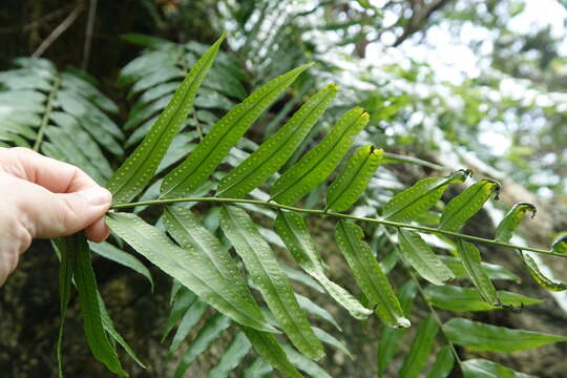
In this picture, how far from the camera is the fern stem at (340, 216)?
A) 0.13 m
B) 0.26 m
B
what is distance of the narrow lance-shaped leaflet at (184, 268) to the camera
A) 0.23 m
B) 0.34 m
A
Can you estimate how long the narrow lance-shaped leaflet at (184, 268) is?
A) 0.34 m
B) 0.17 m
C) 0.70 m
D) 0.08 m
D
